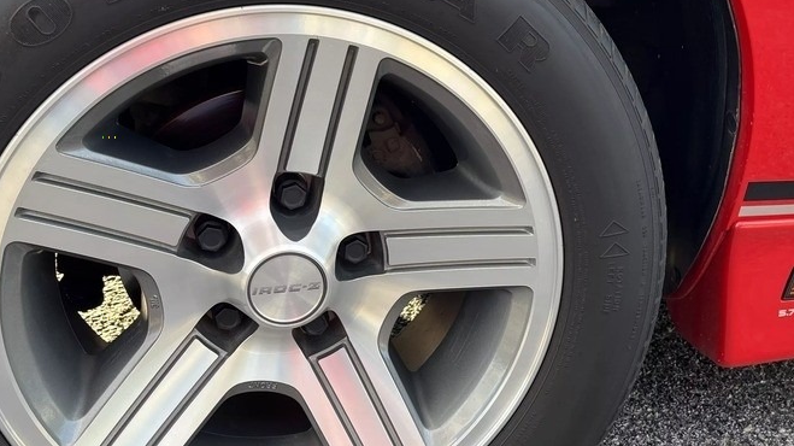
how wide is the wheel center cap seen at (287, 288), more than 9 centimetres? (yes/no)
No
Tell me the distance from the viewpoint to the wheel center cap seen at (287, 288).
About 109.8 centimetres
